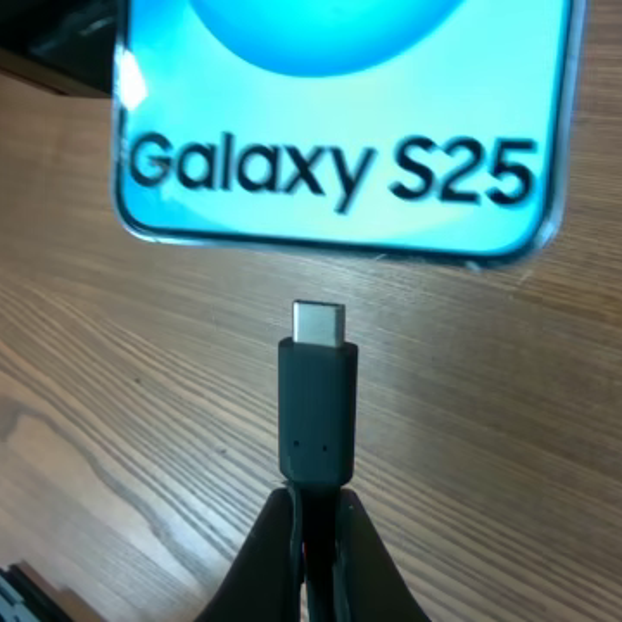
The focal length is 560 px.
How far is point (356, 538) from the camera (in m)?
0.073
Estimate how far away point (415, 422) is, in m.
0.338
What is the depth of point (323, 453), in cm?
9.1
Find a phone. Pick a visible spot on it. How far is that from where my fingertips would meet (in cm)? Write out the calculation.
Where the fingertips would meet: at (314, 515), depth: about 9.5 cm
Phone: at (346, 126), depth: about 8.1 cm
Ahead = object depth - fingertip depth = 8.1 - 9.5 = -1.4 cm
Right of the fingertips: about 0.5 cm
Down from the fingertips: about -6.1 cm
Total distance = sqrt(ahead^2 + right^2 + down^2) = sqrt((-1.4)^2 + 0.5^2 + (-6.1)^2) = 6.3 cm
